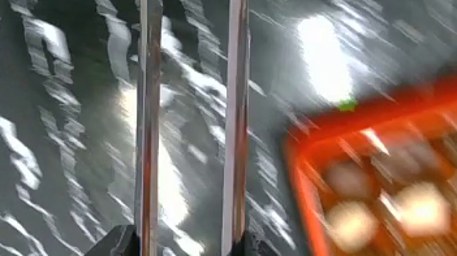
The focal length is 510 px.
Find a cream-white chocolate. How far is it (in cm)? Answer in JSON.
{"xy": [352, 222], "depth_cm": 33.5}
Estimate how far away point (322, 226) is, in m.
0.323
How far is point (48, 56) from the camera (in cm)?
33.5
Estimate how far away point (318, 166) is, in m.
0.308
